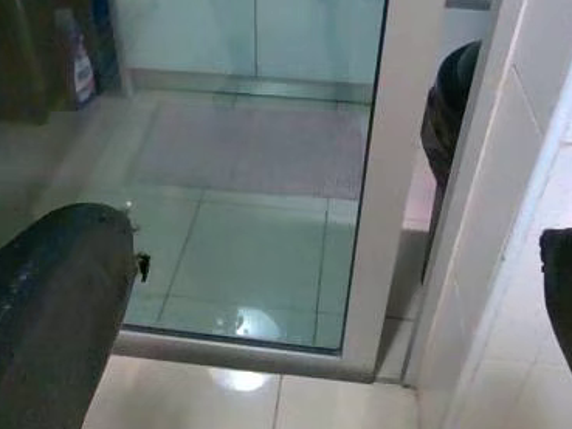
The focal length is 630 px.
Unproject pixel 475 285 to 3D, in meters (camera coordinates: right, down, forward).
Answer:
(0.195, 0.073, 0.649)

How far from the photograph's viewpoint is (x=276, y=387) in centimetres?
94.4

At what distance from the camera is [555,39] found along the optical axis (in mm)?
462

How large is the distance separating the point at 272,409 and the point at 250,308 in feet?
0.482

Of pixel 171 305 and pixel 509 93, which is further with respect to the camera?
pixel 171 305

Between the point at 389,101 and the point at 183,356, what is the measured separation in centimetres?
54.7

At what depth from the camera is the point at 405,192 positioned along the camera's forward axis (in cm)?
72.3

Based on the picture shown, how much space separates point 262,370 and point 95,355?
35.74 inches

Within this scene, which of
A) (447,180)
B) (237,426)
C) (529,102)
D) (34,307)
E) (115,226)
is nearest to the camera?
(34,307)

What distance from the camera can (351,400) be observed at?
93.0 cm

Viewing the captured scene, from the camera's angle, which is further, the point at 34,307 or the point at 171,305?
the point at 171,305

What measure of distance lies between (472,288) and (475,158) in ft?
0.448

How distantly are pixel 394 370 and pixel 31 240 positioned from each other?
926 millimetres

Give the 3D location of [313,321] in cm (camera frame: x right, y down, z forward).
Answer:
(4.2, 15.7, 94.1)

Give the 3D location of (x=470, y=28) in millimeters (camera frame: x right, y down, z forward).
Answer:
(179, -180, 597)

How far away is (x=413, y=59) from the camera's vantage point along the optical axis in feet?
1.981

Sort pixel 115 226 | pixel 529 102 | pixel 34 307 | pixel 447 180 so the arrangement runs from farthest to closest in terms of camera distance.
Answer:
pixel 447 180, pixel 529 102, pixel 115 226, pixel 34 307

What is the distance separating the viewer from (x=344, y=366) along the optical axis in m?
0.949

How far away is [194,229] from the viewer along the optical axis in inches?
35.13

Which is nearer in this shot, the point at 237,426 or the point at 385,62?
the point at 385,62

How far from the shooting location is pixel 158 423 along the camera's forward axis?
91.0cm

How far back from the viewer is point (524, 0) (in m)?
0.525

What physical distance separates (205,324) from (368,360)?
255 mm
